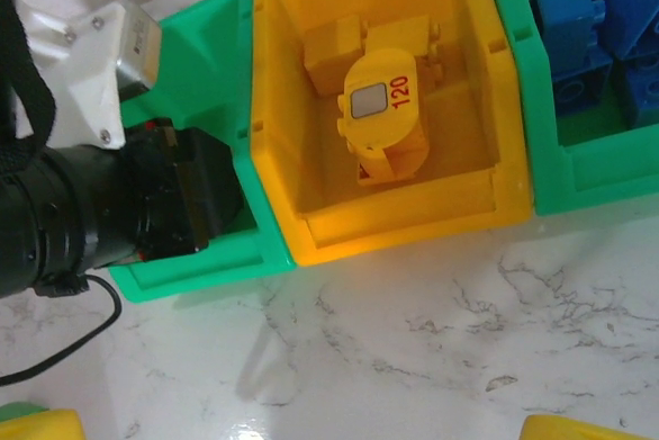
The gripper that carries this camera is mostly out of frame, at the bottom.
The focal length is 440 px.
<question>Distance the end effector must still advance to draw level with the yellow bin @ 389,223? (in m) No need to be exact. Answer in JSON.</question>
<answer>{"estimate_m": 0.14}</answer>
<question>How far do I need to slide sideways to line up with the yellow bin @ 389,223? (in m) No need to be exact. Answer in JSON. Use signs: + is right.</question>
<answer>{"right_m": 0.04}</answer>
